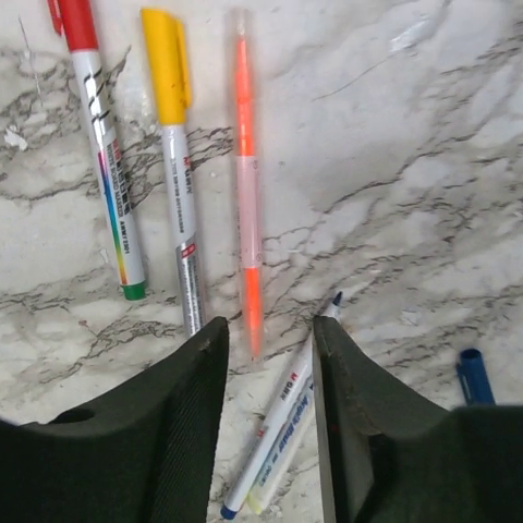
Query: Would the dark blue cap near (471, 367) be too far away for the gripper fingertips to reach if they can move at most 10 centimeters in a straight line?
Result: yes
Query: Getting the orange pen near (246, 162) to the dark blue cap near (471, 367) means moving it which way on screen, right or left?
Result: right
Query: As seen in the frame, should the dark blue cap near (471, 367) be carried up or down to reach the orange pen near (246, 162)?
Result: up
Query: Is the gripper's fingertip position past the orange pen near (246, 162) after moving 4 centimeters forward?
Result: no
